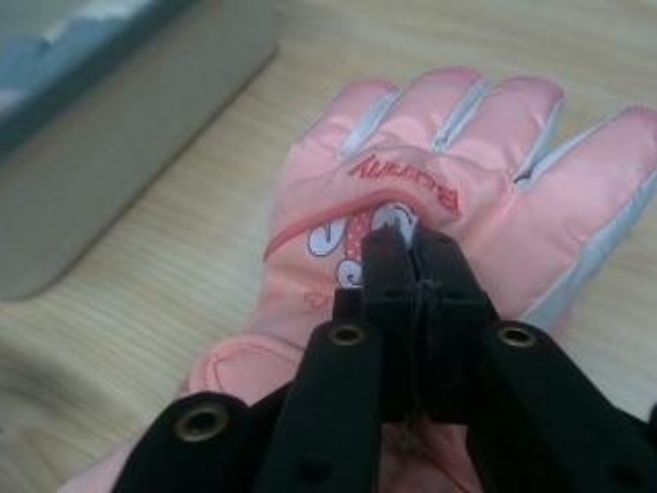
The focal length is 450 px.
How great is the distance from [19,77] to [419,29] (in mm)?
277

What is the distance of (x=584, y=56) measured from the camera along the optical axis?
301mm

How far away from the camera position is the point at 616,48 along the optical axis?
0.30 m

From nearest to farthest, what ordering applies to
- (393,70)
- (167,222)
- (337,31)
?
1. (167,222)
2. (393,70)
3. (337,31)

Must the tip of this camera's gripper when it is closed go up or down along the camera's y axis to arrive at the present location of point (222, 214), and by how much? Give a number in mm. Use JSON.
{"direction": "up", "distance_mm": 24}

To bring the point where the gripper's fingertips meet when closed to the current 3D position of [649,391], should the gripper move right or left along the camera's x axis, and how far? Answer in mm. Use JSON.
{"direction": "right", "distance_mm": 124}

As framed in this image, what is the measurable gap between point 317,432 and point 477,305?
0.04m

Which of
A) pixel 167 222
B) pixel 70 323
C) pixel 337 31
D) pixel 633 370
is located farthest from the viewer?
pixel 337 31

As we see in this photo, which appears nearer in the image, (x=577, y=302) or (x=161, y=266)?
(x=577, y=302)

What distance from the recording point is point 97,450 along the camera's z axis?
0.644 ft

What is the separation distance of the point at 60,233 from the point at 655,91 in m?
0.36

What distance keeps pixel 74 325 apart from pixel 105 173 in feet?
0.25

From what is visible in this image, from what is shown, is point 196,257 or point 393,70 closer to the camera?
point 196,257

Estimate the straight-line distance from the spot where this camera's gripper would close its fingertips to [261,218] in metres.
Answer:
0.15

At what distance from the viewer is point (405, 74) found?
0.30 m

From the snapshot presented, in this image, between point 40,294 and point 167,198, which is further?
point 167,198

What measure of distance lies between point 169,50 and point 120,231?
0.10m

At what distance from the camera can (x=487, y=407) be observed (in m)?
0.07

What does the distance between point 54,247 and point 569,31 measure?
1.190 ft

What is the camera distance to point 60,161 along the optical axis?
0.21 metres

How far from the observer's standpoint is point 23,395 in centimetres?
21.3

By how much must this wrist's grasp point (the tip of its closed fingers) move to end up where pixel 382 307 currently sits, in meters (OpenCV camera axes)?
(-0.008, 0.004, -0.034)

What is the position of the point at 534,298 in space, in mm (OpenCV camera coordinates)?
(52, 13, 109)

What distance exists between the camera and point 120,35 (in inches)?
8.09

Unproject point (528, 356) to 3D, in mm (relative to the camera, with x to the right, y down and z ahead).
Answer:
(30, 17, 65)

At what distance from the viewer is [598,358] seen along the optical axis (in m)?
0.19

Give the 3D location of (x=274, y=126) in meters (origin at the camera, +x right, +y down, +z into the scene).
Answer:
(-0.034, -0.077, 0.289)
